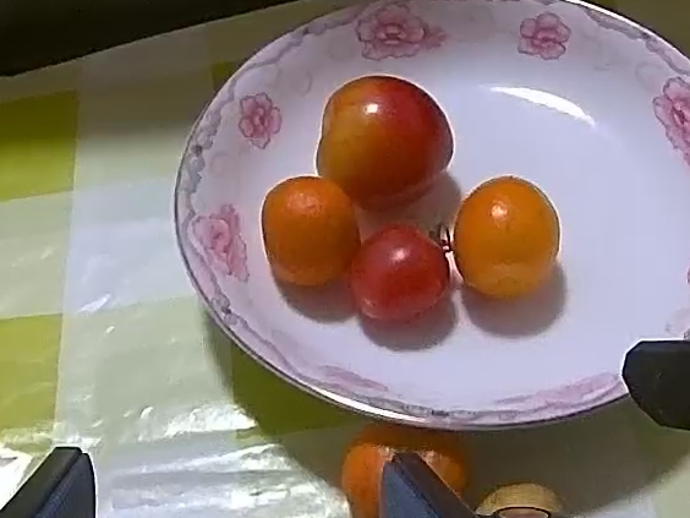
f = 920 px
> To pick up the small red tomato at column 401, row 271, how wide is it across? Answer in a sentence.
In reality, the small red tomato at column 401, row 271 is 3.0 cm wide.
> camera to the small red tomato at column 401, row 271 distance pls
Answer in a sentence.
The small red tomato at column 401, row 271 has a depth from the camera of 25.8 cm.
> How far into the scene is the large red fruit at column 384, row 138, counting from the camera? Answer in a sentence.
The distance between the lens and the large red fruit at column 384, row 138 is 27.6 cm.
